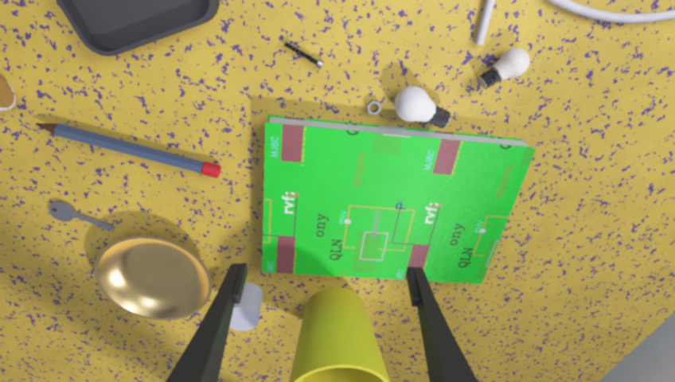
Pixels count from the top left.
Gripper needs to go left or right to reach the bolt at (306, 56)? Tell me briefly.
It's left for the bolt at (306, 56).
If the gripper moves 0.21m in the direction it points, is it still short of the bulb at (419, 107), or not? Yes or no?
No.
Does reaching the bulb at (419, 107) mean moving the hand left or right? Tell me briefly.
Right!
